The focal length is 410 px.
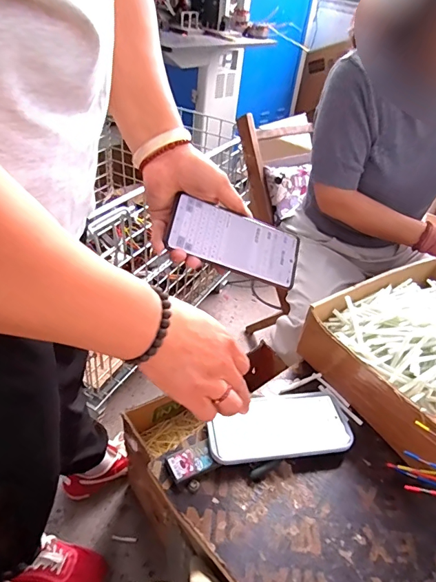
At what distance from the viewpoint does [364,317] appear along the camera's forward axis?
1.857 feet

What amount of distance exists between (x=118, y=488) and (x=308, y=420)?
673 millimetres

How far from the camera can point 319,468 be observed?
48.4cm

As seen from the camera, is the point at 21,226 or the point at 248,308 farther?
the point at 248,308

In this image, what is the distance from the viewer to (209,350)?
1.220 ft

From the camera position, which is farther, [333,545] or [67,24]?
[333,545]

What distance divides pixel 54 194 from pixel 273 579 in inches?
15.81

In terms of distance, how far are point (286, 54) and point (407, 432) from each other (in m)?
1.914

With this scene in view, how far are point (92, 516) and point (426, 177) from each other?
1.045 m

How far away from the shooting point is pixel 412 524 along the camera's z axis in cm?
44.2

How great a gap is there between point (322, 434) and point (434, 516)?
0.478 feet

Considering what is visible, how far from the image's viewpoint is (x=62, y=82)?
310 millimetres

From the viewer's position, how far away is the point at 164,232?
0.471 m

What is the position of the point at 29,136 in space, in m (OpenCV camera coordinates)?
(-0.136, -0.111, 0.305)

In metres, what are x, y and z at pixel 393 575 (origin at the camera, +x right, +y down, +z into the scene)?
(0.173, 0.280, 0.399)

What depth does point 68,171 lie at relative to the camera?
354 millimetres

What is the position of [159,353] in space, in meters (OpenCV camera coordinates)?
(-0.050, 0.053, 0.352)

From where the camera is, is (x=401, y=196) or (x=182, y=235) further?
(x=401, y=196)

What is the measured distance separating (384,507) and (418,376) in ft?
0.513

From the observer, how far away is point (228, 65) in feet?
5.723

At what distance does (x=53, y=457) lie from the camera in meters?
0.576

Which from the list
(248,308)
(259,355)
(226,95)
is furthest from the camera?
(226,95)

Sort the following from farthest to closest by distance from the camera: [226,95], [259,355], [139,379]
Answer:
[226,95]
[139,379]
[259,355]
